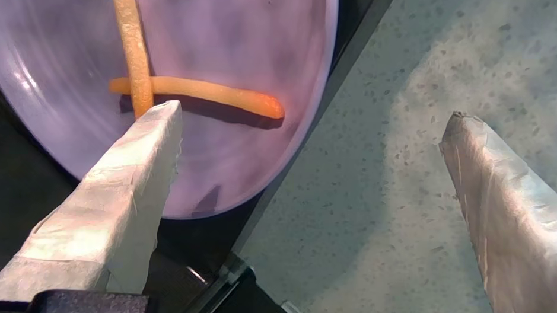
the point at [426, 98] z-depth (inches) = 7.6
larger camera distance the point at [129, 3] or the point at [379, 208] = point at [379, 208]
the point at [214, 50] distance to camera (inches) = 6.2
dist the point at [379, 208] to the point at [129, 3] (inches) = 6.9
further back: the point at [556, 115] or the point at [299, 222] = point at [299, 222]
